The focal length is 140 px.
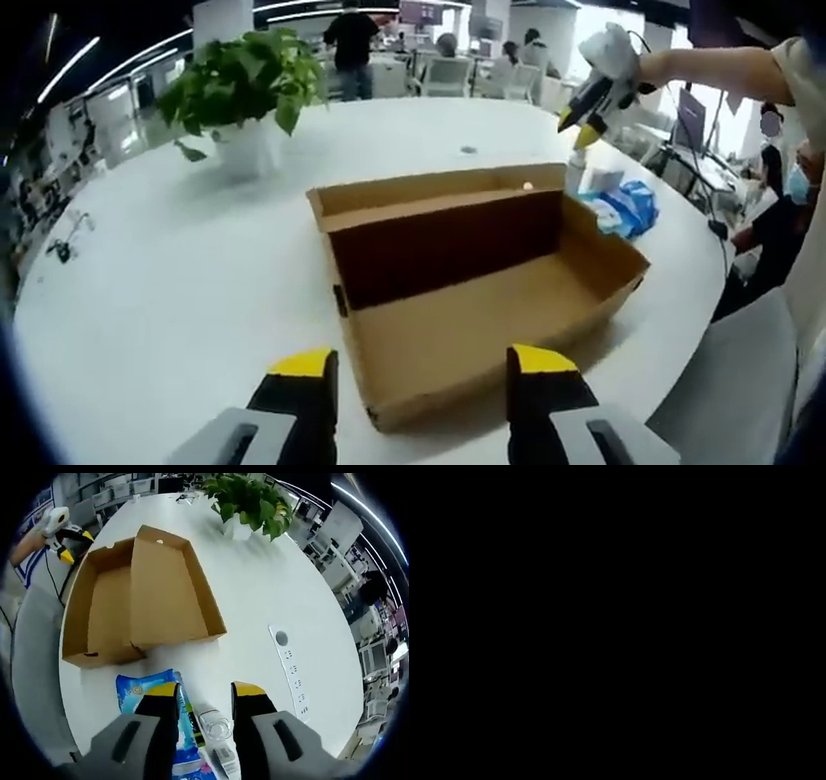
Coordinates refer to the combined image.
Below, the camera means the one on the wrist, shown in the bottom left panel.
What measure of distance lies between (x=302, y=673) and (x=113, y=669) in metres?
0.45

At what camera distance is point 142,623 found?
0.607 feet

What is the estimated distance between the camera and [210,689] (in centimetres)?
23.2

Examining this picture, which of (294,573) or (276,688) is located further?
(294,573)

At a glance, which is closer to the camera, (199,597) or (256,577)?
(199,597)

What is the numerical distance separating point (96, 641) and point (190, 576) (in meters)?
0.28

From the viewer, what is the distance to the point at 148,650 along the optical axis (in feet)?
0.81

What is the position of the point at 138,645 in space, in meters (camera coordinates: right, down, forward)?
(-0.091, 0.029, 0.166)

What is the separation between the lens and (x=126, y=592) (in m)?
0.29

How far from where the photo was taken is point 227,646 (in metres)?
0.27

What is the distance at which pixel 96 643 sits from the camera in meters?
0.23

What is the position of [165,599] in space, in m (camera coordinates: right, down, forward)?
(-0.074, -0.045, 0.239)

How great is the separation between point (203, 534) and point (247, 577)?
0.27 metres

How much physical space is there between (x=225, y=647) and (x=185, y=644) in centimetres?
8.2

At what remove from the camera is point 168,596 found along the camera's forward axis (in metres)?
0.25

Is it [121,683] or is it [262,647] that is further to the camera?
[262,647]

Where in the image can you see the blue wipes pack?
[148, 689]

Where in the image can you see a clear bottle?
(216, 726)

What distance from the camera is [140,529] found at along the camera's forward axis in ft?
0.84
